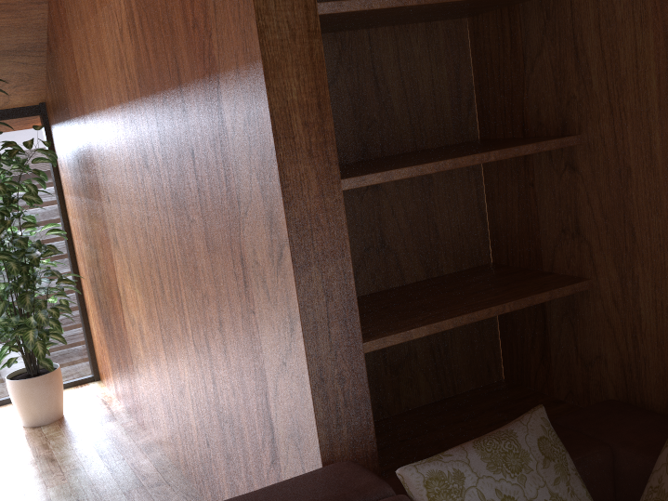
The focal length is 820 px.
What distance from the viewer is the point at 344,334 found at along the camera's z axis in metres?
1.87

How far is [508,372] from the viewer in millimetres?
2600

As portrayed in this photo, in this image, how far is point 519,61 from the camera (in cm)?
228

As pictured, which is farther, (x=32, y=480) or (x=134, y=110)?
(x=32, y=480)

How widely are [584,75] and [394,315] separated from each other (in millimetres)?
758

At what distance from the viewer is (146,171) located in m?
2.74

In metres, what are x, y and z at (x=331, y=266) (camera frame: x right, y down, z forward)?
(-0.01, 0.04, 1.83)

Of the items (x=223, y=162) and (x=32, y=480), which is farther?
(x=32, y=480)

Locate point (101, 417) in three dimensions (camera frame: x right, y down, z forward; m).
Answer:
(-1.14, 0.82, 3.97)

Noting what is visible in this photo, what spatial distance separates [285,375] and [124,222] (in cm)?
149

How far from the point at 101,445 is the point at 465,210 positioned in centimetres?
206

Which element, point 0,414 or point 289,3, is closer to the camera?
point 289,3

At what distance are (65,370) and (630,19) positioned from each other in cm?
361

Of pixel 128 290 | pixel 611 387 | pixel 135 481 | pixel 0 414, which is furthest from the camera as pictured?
pixel 0 414

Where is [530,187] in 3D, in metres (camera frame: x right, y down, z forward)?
(0.55, -0.18, 2.34)

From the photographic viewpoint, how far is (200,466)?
2.91 metres

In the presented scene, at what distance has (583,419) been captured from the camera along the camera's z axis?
81.6 inches

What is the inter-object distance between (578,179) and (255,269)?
869 mm

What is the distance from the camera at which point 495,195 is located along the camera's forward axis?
2484 millimetres

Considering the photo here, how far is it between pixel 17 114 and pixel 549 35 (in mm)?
3080

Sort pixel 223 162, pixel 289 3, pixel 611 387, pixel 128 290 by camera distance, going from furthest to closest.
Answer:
1. pixel 128 290
2. pixel 611 387
3. pixel 223 162
4. pixel 289 3

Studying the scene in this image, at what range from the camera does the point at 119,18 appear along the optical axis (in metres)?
2.65

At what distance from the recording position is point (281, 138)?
1751 millimetres
